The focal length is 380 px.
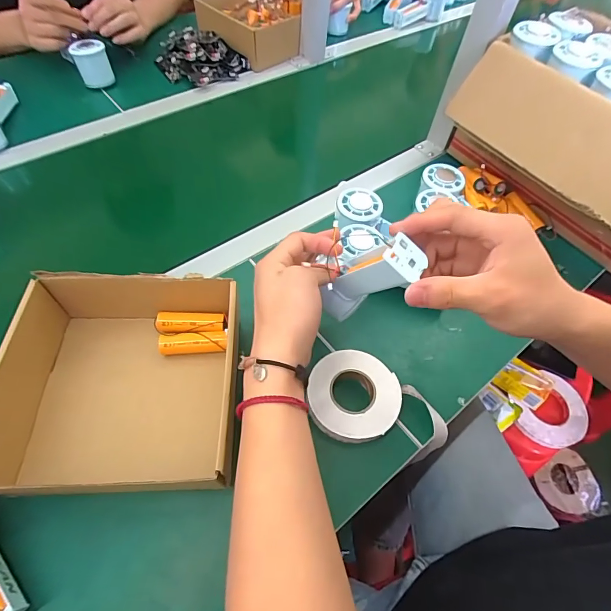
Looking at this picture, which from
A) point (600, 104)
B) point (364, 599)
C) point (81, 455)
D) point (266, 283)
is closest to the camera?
point (266, 283)

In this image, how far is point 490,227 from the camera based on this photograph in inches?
10.33

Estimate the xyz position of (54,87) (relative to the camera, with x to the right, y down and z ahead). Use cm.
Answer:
(-45.5, -39.6, 69.7)

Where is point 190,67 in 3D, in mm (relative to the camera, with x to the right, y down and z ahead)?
(-220, -456, 736)

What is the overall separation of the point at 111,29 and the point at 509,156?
0.717m

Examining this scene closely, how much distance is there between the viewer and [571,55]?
0.463 meters

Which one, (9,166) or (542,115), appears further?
(9,166)

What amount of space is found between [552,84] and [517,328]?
1.258 feet

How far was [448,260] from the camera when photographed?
0.317 metres

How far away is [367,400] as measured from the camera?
0.384 m

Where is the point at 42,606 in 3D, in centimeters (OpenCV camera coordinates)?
(-20.3, 23.2, 29.6)

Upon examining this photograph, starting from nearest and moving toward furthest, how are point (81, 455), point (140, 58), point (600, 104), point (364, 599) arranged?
point (81, 455), point (600, 104), point (364, 599), point (140, 58)

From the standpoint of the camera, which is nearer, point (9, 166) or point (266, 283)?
point (266, 283)

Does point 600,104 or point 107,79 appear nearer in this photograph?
point 600,104

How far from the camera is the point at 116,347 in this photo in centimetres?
41.2

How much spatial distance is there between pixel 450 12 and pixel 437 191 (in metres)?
0.798

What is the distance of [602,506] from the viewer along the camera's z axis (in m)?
1.053

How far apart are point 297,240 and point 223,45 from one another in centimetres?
61.1

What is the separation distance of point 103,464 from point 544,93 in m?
0.639

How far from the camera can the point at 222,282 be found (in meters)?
0.392

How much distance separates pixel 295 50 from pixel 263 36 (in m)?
0.096

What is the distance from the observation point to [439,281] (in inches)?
10.51

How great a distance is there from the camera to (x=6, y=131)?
0.615 m
